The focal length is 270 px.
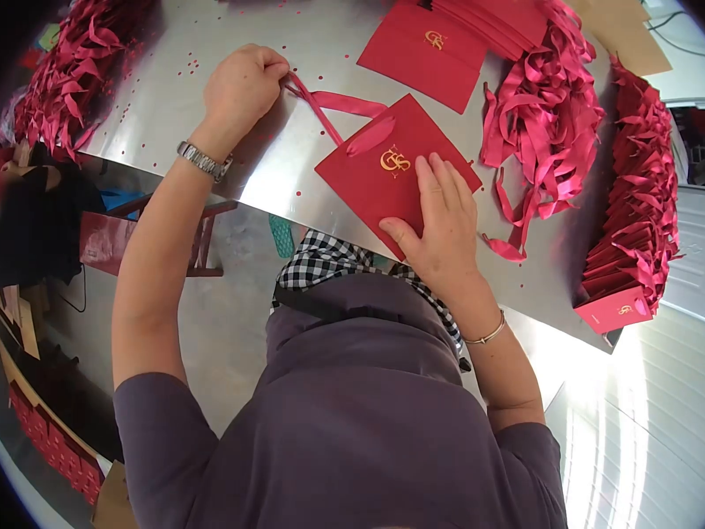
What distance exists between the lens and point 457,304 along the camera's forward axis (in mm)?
259

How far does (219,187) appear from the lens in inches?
11.11

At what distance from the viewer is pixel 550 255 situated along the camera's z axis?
1.089 ft

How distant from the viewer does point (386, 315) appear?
0.352 m

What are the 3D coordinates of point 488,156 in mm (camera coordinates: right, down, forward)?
(162, -134, 279)

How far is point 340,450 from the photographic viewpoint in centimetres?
16.9

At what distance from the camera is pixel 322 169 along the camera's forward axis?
26.8 centimetres

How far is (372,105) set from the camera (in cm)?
25.6

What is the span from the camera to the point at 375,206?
0.284 meters

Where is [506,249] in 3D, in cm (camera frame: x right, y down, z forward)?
(19.4, -2.1, 30.1)

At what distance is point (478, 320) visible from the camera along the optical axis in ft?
0.846

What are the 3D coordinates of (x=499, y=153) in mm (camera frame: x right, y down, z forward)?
(178, -139, 276)
